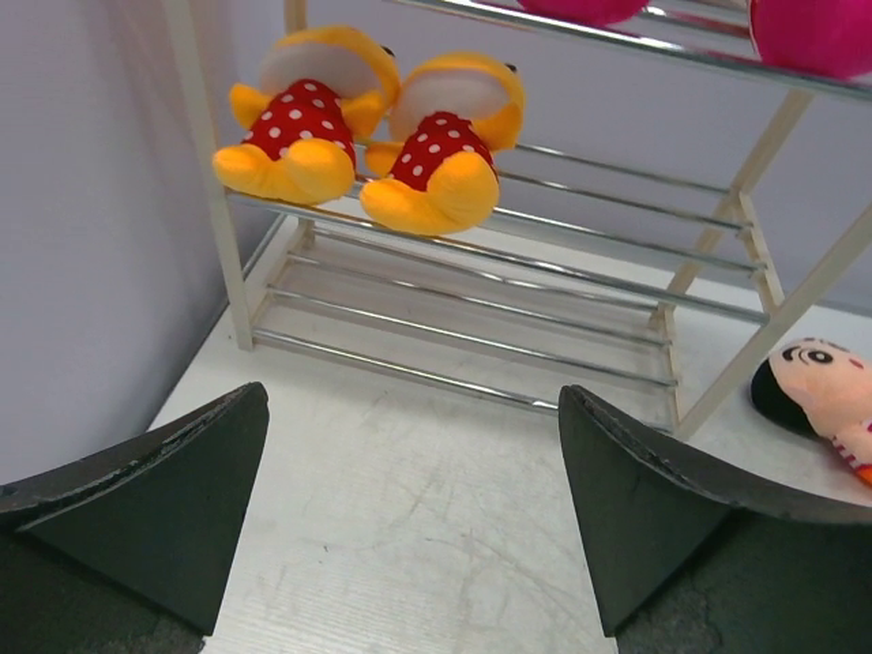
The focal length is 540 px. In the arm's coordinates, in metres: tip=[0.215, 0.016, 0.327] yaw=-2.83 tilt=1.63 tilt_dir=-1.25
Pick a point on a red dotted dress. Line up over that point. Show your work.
Red dotted dress: at (443, 135)
Where the gripper would land: below the image
Error right in the image ≈ 0.016 m
Error up in the image ≈ 0.276 m
Image right, in the arm's axes = (cos(yaw), sin(yaw)) = (cos(-2.83), sin(-2.83)) = (-0.952, -0.307)
Image up, in the arm's axes = (-sin(yaw), cos(yaw)) = (0.307, -0.952)
Move = error right × image right + error up × image up = 0.016 × (-0.952, -0.307) + 0.276 × (0.307, -0.952) = (0.070, -0.268) m
Goal = tip + move = (0.215, 0.016) + (0.070, -0.268) = (0.285, -0.252) m
Length of the move = √(0.070² + (-0.268)²) = 0.277 m
Lined up before the move (within 0.02 m)? 0.277 ≥ 0.02, so no
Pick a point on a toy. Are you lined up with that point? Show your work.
Toy: at (329, 85)
Where the gripper would land: below the image
Error right in the image ≈ -0.073 m
Error up in the image ≈ 0.326 m
Image right, in the arm's axes = (cos(yaw), sin(yaw)) = (cos(-2.83), sin(-2.83)) = (-0.952, -0.307)
Image up, in the arm's axes = (-sin(yaw), cos(yaw)) = (0.307, -0.952)
Move = error right × image right + error up × image up = -0.073 × (-0.952, -0.307) + 0.326 × (0.307, -0.952) = (0.170, -0.288) m
Goal = tip + move = (0.215, 0.016) + (0.170, -0.288) = (0.385, -0.272) m
Length of the move = √(0.170² + (-0.288)²) = 0.334 m
Lined up (within 0.02 m)? 0.334 ≥ 0.02, so no
